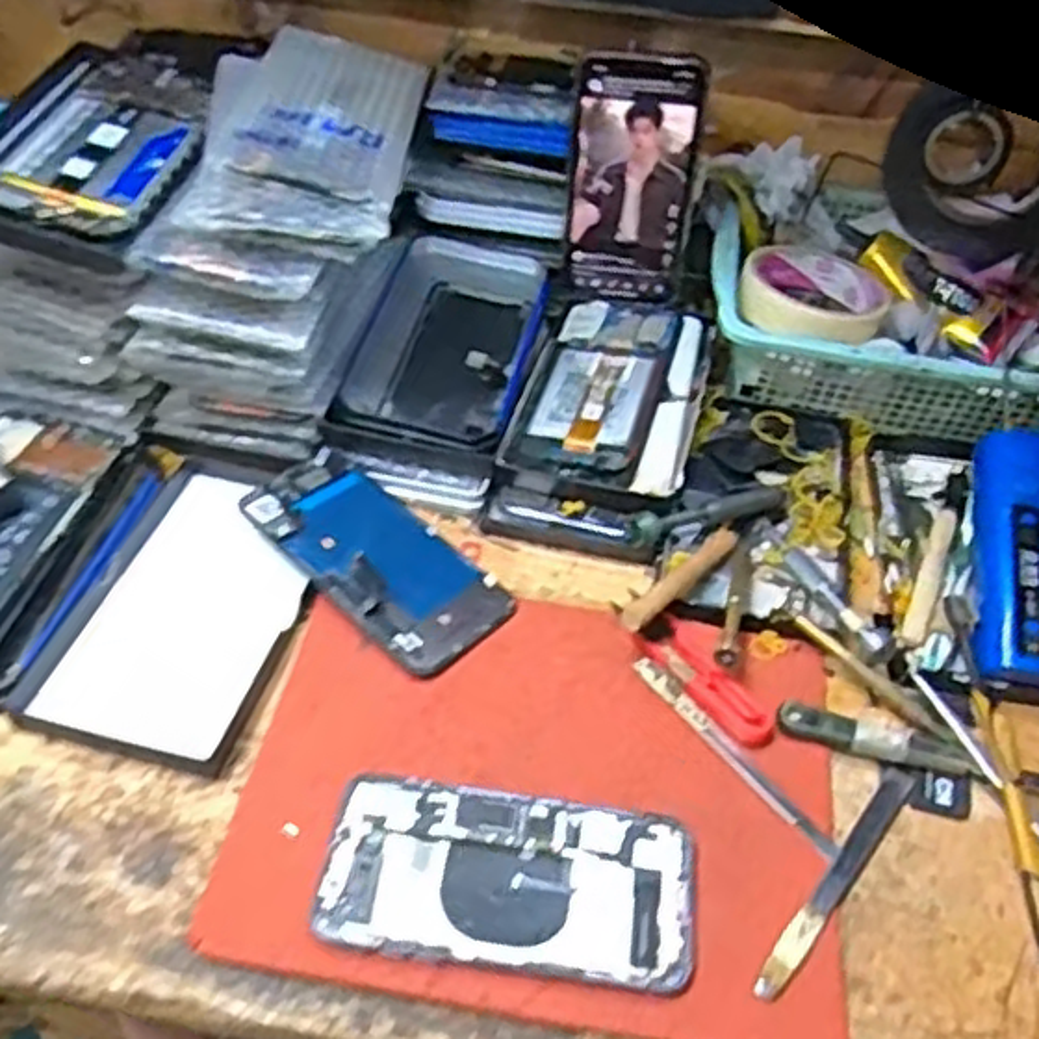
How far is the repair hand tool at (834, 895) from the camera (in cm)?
43.7
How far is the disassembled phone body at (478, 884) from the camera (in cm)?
43.1
